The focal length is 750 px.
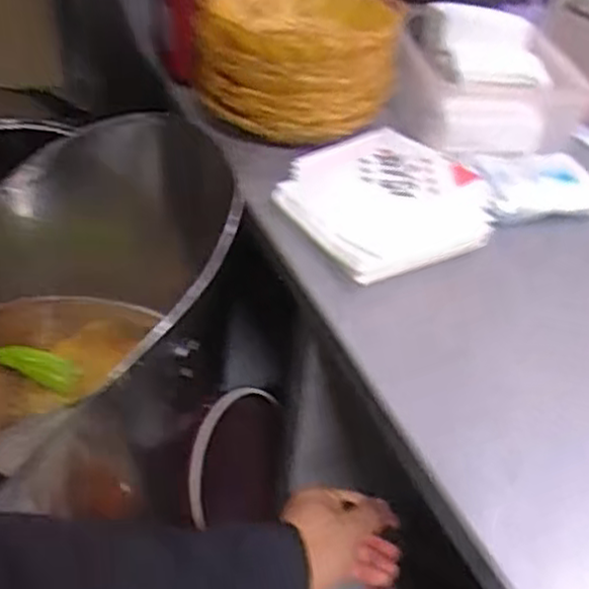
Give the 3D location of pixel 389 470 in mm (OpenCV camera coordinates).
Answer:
(78, 144, 607)

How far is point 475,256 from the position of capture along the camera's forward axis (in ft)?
1.947

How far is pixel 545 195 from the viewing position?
2.154 ft

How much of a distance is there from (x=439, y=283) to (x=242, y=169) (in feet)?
0.712

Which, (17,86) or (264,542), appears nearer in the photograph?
(264,542)

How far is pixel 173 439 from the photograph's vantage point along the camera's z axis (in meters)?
0.691

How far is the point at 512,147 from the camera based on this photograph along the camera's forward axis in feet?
2.373

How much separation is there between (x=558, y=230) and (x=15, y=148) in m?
0.645

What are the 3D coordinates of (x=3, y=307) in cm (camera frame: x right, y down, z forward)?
(-34.7, 1.5, 89.7)

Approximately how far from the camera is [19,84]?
1.027m

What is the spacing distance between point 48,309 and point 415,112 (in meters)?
0.472

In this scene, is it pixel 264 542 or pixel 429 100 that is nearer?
pixel 264 542

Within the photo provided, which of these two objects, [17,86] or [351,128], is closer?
[351,128]

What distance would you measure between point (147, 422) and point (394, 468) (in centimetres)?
22.9

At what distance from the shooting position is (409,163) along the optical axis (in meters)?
0.676

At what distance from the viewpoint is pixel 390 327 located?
22.01 inches

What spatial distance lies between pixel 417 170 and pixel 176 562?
0.395 m

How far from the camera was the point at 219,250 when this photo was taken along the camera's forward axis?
0.586 m

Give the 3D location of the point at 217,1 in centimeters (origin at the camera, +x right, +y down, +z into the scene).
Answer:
(-6.5, -24.7, 64.5)

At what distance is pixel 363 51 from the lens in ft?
2.175

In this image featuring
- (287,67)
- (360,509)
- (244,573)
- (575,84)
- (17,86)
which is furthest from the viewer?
(17,86)

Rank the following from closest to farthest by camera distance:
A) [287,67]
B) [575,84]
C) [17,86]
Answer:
[287,67] < [575,84] < [17,86]

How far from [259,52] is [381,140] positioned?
16.4 cm
